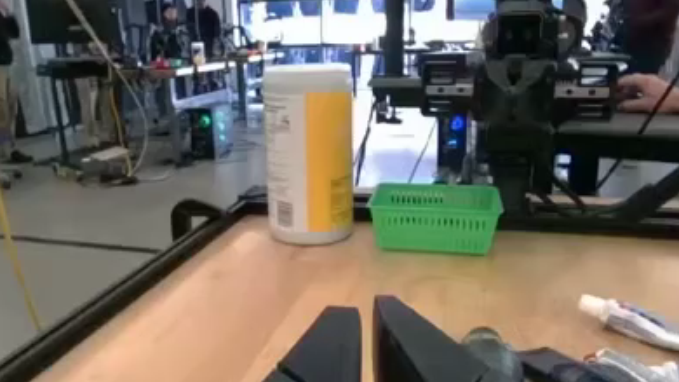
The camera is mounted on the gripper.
Projected onto the approach axis, the distance from the fingertips to the white tube comes to 30.6 cm.
The up/down offset of the white tube from the tool axis, in the tool frame, is 18.1 cm down.
In the left-right direction, the white tube is displaced from the claw by 26.3 cm to the right.
